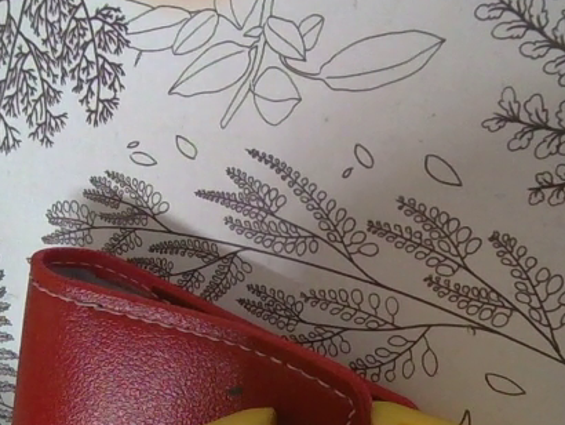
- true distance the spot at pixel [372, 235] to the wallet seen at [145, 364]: 46 millimeters
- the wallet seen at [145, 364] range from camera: 95 millimeters
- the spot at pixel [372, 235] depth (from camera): 92 millimeters
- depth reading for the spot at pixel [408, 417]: 81 millimeters
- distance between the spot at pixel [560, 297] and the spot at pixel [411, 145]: 33 millimeters
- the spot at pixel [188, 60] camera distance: 101 millimeters
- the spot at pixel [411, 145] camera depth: 87 millimeters
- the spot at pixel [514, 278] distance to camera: 84 millimeters
